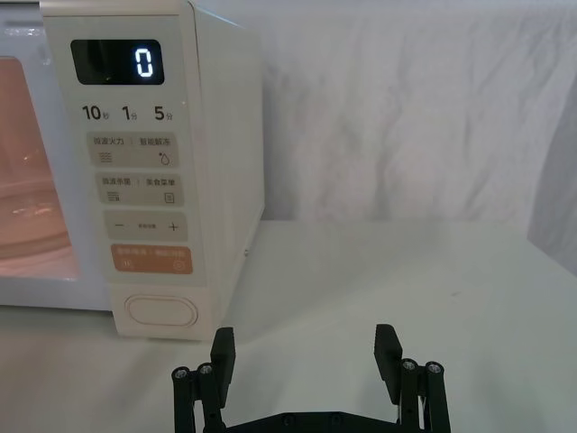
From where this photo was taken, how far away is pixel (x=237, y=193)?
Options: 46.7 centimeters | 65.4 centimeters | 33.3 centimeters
33.3 centimeters
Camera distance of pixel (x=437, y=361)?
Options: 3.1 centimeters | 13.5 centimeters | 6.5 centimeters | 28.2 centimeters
28.2 centimeters
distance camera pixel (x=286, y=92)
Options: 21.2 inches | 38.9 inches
21.2 inches
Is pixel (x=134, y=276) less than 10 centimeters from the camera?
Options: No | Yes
No
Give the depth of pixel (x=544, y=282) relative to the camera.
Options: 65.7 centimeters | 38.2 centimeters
38.2 centimeters
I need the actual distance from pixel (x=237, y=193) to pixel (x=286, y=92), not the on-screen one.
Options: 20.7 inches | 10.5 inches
10.5 inches
